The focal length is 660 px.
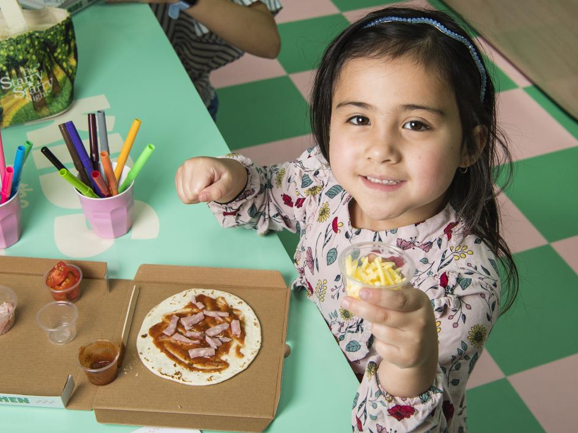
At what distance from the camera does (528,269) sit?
2.35 m

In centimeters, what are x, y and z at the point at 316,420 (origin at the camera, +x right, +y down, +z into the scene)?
(4, 30, 97)

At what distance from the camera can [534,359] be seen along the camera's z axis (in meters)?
2.09

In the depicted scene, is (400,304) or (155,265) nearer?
(400,304)

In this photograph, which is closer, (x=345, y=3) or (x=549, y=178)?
(x=549, y=178)

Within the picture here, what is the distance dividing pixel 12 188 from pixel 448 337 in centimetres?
78

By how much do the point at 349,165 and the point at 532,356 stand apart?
136cm

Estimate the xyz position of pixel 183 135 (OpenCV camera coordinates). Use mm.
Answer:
(-230, -179, 1434)

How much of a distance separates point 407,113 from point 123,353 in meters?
0.56

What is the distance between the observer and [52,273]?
1075 millimetres

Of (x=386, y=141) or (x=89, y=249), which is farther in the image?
(x=89, y=249)

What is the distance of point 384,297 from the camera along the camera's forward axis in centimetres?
77

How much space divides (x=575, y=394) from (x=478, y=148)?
50.1 inches

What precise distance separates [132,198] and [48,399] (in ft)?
1.34

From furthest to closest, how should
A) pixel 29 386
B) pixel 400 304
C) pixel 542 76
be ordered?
pixel 542 76, pixel 29 386, pixel 400 304

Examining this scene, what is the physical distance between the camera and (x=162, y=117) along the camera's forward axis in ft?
4.83

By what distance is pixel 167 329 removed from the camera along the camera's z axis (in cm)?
104

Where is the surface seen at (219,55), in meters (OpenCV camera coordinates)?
(-0.21, -0.49, 2.00)

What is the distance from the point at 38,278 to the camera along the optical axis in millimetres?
1109

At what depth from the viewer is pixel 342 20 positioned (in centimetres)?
345

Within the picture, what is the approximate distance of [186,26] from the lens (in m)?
1.95

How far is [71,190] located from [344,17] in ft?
8.21

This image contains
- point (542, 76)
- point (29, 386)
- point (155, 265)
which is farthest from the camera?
point (542, 76)
